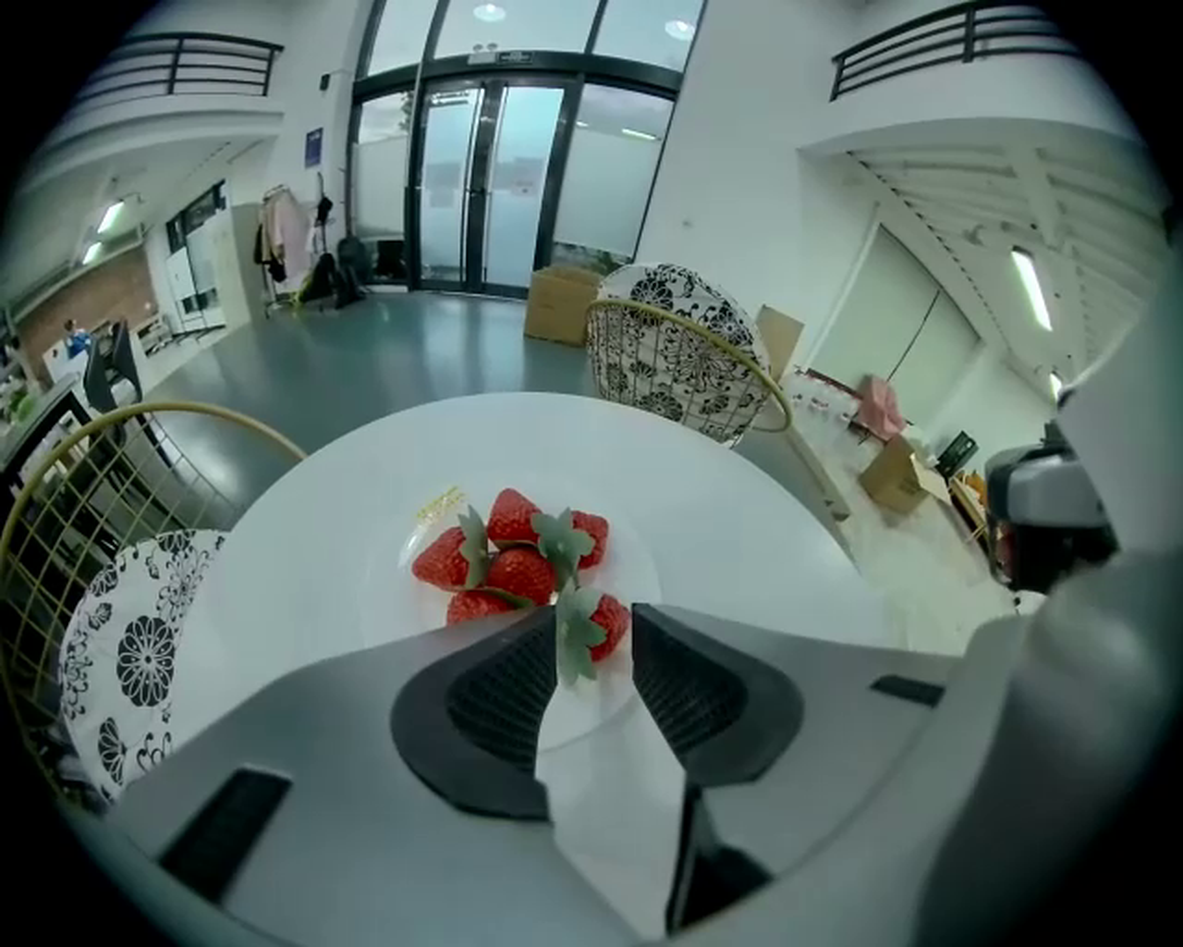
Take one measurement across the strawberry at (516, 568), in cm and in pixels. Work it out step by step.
Physical size ~ 2.9 cm
Opposite edges: (493, 560), (554, 583)
Size in the image = sqrt((554 - 493)**2 + (583 - 560)**2) = 65 px
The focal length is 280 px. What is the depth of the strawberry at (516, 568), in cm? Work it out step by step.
Depth = focal length * physical size / size in the image = 280 * 2.9 / 65 = 12.5 cm
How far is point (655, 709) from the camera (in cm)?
8.9
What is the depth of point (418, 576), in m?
0.12
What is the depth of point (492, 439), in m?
0.22
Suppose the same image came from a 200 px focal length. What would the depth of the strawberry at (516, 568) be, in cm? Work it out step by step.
Depth = focal length * physical size / size in the image = 200 * 2.9 / 65 = 8.9 cm
